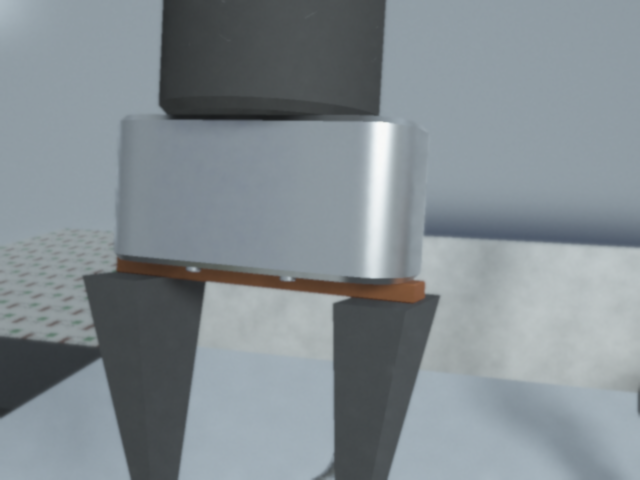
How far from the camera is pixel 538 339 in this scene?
1.278 metres

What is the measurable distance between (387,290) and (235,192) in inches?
2.19

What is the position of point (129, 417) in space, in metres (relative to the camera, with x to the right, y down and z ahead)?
(-0.066, 0.062, 0.245)

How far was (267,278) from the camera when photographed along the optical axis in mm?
231

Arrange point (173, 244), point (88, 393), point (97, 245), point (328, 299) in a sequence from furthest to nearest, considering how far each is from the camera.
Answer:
1. point (97, 245)
2. point (328, 299)
3. point (88, 393)
4. point (173, 244)

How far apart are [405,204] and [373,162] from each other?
1.6cm

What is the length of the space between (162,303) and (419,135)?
0.106 meters

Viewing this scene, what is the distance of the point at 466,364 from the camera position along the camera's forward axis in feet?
4.343

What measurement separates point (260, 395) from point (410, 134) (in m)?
0.850

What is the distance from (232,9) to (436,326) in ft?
3.854

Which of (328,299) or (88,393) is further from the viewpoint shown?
(328,299)

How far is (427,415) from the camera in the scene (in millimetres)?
948

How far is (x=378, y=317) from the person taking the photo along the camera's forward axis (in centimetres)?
20.1

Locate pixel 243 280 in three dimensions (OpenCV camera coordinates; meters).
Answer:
(-0.025, 0.013, 0.234)

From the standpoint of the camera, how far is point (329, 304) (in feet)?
4.517

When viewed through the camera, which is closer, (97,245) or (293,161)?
(293,161)

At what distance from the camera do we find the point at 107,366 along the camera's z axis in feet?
0.800

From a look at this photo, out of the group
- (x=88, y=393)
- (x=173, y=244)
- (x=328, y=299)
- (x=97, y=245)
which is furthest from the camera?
(x=97, y=245)

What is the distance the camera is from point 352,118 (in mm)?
204

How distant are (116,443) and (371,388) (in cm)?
74.2

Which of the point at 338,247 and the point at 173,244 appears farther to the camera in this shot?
the point at 173,244

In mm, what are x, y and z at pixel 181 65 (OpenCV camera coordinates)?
(-41, -52, 209)

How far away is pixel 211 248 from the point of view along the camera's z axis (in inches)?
8.74
